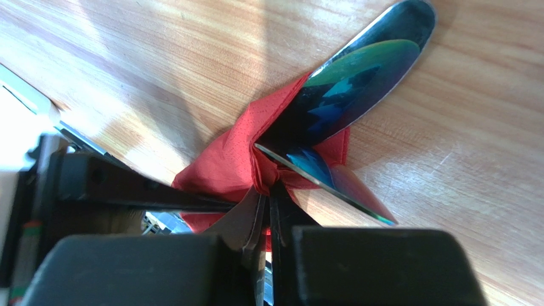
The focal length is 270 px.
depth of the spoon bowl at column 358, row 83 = 73 mm
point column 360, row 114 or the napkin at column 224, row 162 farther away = the napkin at column 224, row 162
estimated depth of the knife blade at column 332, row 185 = 94 mm
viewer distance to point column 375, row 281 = 30 mm
